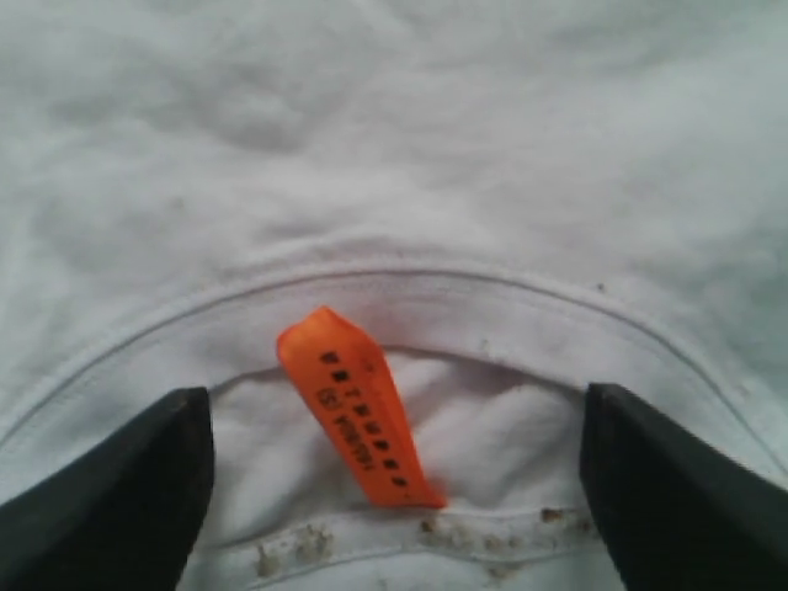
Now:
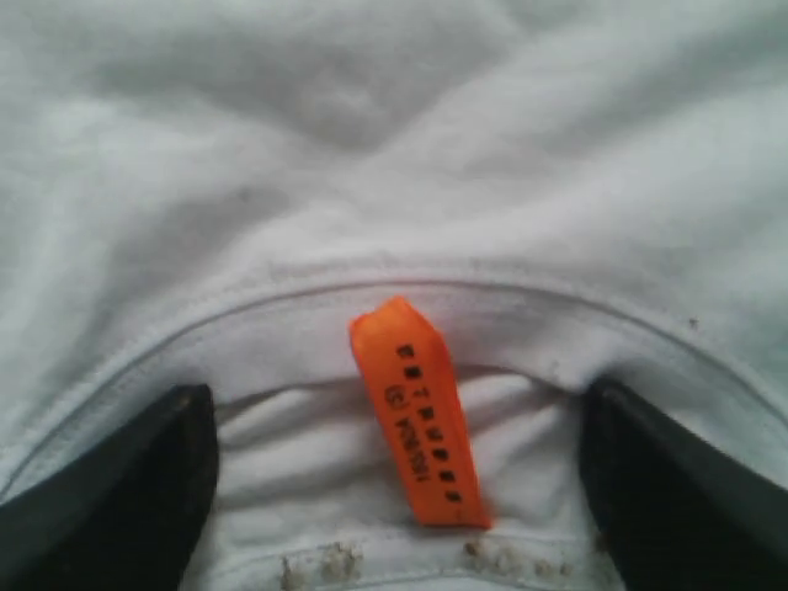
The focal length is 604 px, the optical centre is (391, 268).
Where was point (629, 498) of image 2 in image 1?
on the gripper
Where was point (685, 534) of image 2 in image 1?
on the gripper
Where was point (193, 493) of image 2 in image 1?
on the gripper
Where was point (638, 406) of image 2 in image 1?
on the gripper
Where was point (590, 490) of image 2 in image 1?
on the gripper
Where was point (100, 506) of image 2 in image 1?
on the gripper
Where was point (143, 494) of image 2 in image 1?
on the gripper
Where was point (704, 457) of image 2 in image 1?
on the gripper
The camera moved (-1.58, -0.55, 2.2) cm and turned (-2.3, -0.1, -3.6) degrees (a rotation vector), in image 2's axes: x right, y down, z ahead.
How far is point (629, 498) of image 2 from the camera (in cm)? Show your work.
In image 1: it moves with the camera, so can't triangulate
Depth ≈ 10.0 cm
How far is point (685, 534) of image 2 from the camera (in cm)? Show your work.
In image 1: it moves with the camera, so can't triangulate
Depth ≈ 8.3 cm
